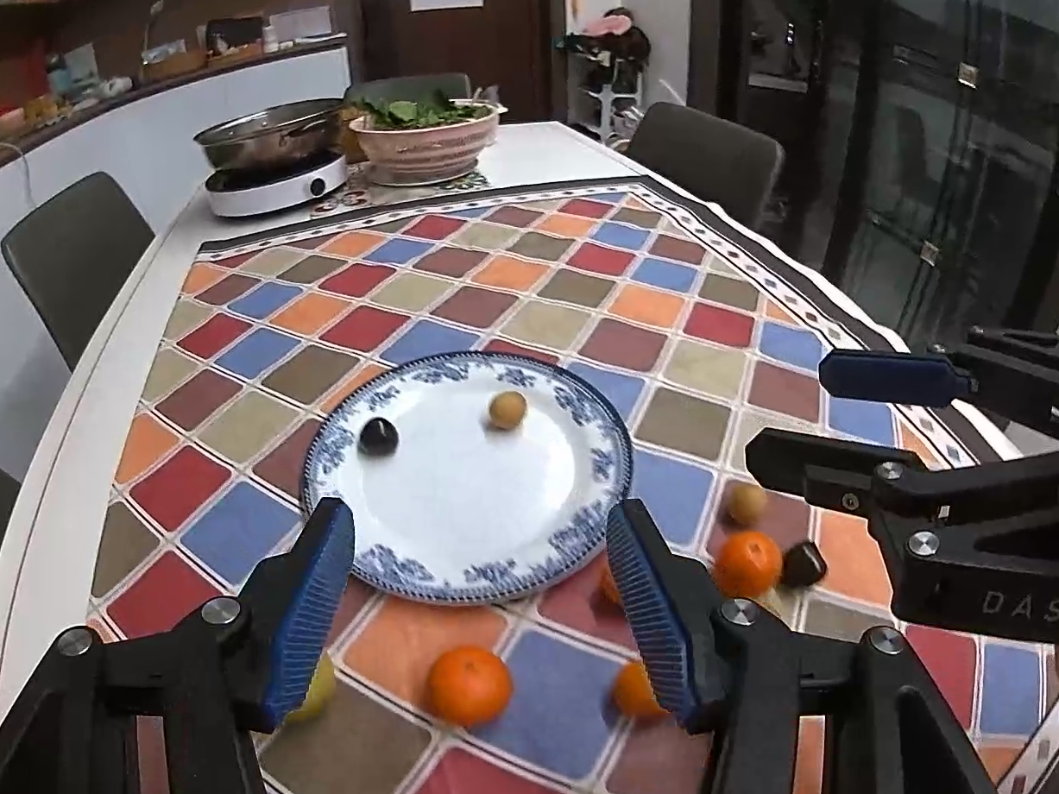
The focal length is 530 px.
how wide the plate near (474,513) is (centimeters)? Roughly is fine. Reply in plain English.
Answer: The width across the plate near (474,513) works out to 21 cm.
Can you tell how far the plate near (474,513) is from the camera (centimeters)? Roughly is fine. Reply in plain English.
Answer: The camera is separated from the plate near (474,513) by 32 cm.
